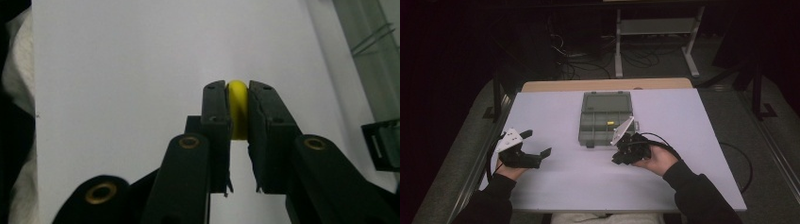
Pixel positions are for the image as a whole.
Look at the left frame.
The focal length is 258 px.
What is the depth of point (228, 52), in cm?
17.6
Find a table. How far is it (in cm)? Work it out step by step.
Location: (150, 29)
Edges: (36, 82), (353, 66)
Apparent span = sqrt((353 - 36)^2 + (82 - 66)^2) = 317 px
True span ≈ 21.7 cm
Depth = focal length * true span / apparent span = 258 * 21.7 / 317 = 17.7 cm
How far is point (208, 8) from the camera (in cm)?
18.5
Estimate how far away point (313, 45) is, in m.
0.175
